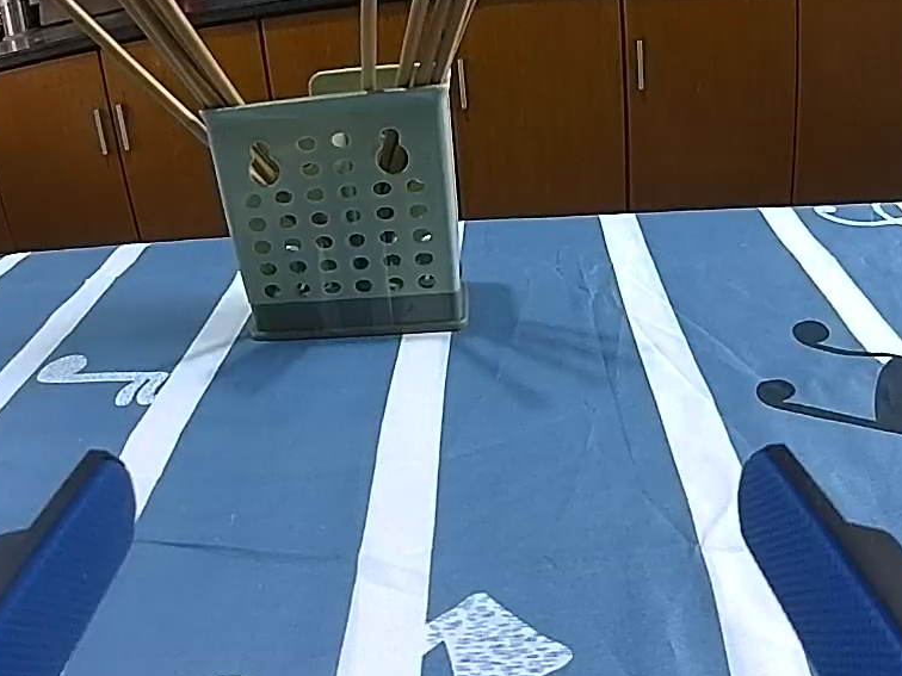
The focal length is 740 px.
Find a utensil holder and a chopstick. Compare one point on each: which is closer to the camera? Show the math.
Utensil holder: at (345, 249), depth ≈ 40.3 cm
Chopstick: at (412, 50), depth ≈ 34.4 cm
Depths: 34.4 < 40.3
Closer to the camera: chopstick
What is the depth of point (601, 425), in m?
0.33
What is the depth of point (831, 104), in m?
1.49
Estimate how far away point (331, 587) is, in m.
0.25
